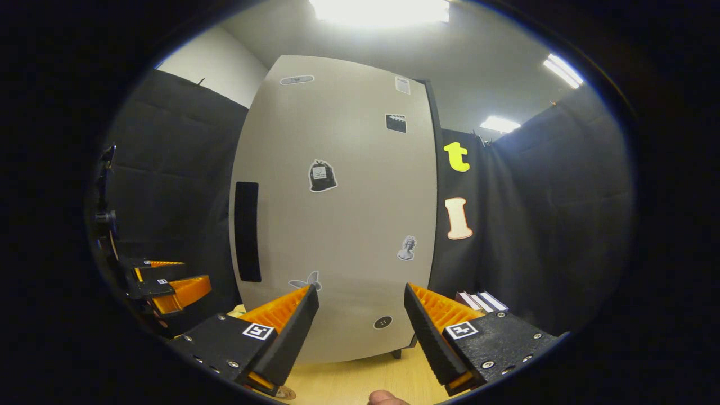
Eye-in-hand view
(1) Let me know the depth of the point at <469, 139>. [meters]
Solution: Around 1.210 meters.
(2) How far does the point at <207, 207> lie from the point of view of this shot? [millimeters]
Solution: Somewhere near 648 millimeters.
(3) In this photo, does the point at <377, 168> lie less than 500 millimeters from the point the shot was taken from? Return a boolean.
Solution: True
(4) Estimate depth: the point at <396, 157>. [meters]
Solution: Its depth is about 0.298 meters.
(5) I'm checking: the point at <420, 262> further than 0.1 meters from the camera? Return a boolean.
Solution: True
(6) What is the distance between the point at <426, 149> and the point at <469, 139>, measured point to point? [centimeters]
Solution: About 129.4 centimeters.
